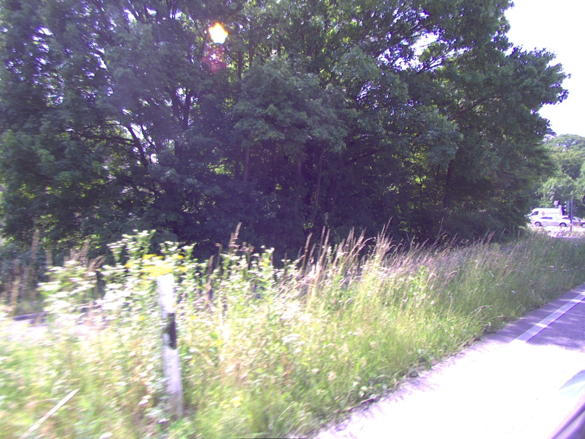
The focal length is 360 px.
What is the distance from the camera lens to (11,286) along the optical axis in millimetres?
7086

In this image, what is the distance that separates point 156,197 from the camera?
32.9ft

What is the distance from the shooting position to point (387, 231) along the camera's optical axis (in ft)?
54.7

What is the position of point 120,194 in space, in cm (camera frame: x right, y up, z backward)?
(-434, 61, -894)

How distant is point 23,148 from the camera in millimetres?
7837

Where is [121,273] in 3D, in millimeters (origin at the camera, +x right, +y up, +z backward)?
(-4023, -1224, -8335)

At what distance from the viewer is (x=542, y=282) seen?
24.6 feet

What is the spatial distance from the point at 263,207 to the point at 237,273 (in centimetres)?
210

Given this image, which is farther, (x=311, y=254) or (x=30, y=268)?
(x=311, y=254)

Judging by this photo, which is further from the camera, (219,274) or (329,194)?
(329,194)

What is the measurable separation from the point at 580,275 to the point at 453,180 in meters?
12.1

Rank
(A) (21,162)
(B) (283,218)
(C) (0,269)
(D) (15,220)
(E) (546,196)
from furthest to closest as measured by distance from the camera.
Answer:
1. (E) (546,196)
2. (B) (283,218)
3. (D) (15,220)
4. (A) (21,162)
5. (C) (0,269)

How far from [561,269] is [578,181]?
83863 millimetres

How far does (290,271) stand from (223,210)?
2.64 metres

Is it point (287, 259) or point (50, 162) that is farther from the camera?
point (287, 259)

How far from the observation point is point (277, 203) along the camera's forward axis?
11963 millimetres

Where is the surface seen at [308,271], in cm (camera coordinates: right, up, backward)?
(44, -146, -1060)

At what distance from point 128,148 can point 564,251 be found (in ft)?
48.0

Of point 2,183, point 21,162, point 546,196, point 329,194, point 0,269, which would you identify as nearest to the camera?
point 0,269

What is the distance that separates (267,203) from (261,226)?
5.16 ft

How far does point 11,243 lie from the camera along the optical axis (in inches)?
344

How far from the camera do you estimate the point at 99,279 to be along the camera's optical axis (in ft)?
26.0

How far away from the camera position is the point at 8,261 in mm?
7803
